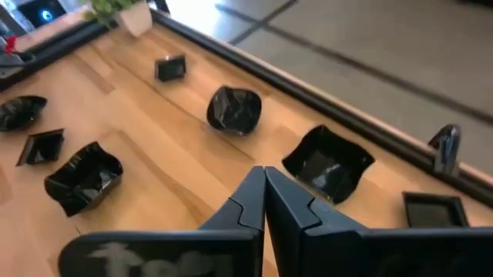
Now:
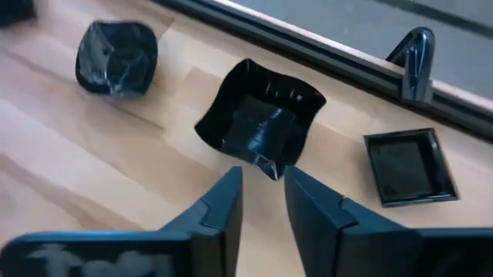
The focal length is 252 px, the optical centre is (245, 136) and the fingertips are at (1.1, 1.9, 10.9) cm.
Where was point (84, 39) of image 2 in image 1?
[216, 95]
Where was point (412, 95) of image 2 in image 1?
[442, 169]
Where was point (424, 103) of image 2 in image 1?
[451, 176]
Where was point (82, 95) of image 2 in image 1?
[204, 129]
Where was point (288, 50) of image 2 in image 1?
[352, 125]
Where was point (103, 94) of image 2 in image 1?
[218, 130]
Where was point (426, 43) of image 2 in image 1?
[455, 135]
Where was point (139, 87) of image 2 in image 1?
[243, 131]
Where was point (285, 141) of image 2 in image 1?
[340, 185]
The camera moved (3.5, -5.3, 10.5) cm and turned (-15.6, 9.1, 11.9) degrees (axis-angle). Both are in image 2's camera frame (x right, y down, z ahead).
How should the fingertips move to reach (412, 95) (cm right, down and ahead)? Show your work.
In image 1: (442, 169)
Lens distortion: small, but the point shifts too little to triangulate reliably
Estimated depth ≈ 21.7 cm
Right of the camera ≈ 14.6 cm
Down from the camera ≈ -3.6 cm
Offset = (right, down, depth) − fingertips = (14.6, -3.6, 21.7) − (1.1, 1.9, 10.9) = (13.5, -5.5, 10.8) cm
Is that point where the fingertips would close? no
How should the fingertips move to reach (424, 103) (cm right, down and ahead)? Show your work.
In image 1: (451, 176)
Lens distortion: small, but the point shifts too little to triangulate reliably
Estimated depth ≈ 21.7 cm
Right of the camera ≈ 15.6 cm
Down from the camera ≈ -2.9 cm
Offset = (right, down, depth) − fingertips = (15.6, -2.9, 21.7) − (1.1, 1.9, 10.9) = (14.5, -4.8, 10.8) cm
Is that point where the fingertips would close? no
